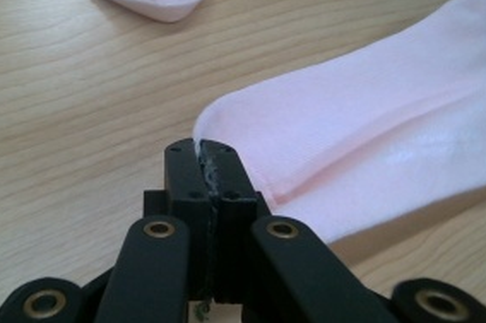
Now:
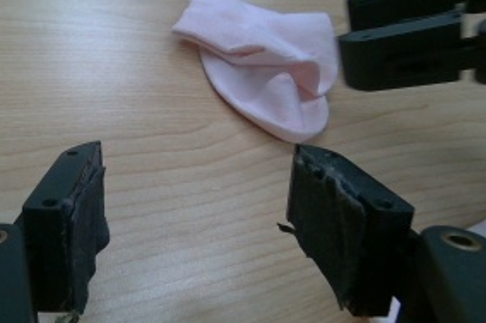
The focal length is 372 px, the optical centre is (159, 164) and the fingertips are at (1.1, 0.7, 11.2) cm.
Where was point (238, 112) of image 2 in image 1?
out of view
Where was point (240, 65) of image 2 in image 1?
out of view
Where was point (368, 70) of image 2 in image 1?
out of view
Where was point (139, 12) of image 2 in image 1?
out of view
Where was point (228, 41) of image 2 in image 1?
out of view
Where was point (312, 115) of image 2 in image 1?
out of view
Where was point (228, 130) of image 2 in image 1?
[95, 20]
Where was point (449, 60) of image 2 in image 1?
out of view
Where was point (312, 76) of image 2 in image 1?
out of view
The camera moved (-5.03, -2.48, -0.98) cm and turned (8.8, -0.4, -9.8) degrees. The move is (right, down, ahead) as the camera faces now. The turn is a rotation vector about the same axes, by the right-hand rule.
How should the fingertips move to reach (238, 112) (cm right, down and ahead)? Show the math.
Match in image 1: out of view, so can't triangulate
Depth: about 18.8 cm
Right of the camera = (x - centre x) * depth / focal length = (238 - 159) * 18.8 / 372 = 4.0 cm
Down from the camera = (y - centre y) * depth / focal length = (112 - 164) * 18.8 / 372 = -2.6 cm
From the fingertips = (right, down, depth) - fingertips = (4.0, -2.6, 18.8) - (1.1, 0.7, 11.2) = (2.9, -3.3, 7.6) cm
Between the fingers? no
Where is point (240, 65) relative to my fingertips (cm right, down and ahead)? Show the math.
Match in image 1: out of view, so can't triangulate
Depth: about 19.2 cm
Right of the camera = (x - centre x) * depth / focal length = (240 - 159) * 19.2 / 372 = 4.2 cm
Down from the camera = (y - centre y) * depth / focal length = (65 - 164) * 19.2 / 372 = -5.1 cm
From the fingertips = (right, down, depth) - fingertips = (4.2, -5.1, 19.2) - (1.1, 0.7, 11.2) = (3.1, -5.8, 8.0) cm
Between the fingers? no
